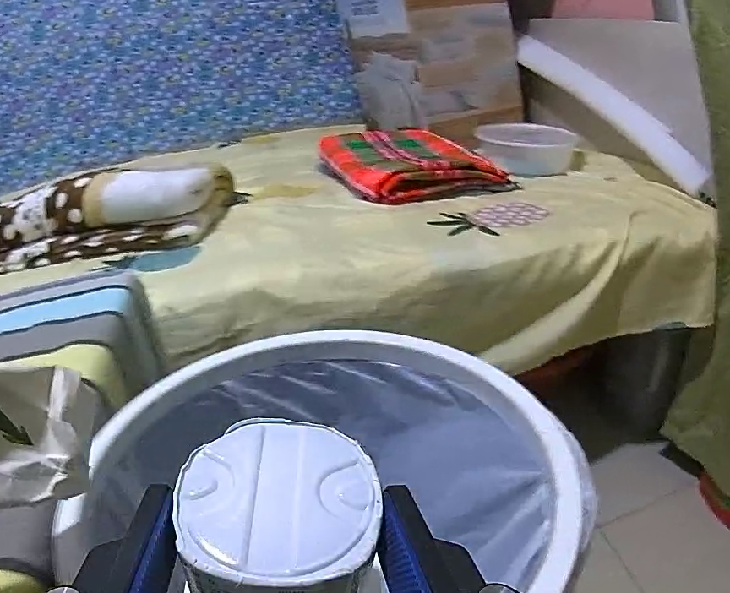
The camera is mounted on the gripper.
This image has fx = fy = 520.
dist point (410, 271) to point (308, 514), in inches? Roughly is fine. Roughly 21 in.
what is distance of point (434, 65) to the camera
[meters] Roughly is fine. Roughly 1.10 m.
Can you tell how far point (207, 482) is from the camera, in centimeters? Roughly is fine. Roughly 10 cm.
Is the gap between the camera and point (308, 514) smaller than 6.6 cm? Nope.
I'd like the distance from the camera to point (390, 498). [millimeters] Roughly 107 mm.
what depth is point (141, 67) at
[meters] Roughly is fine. Roughly 1.26 m.
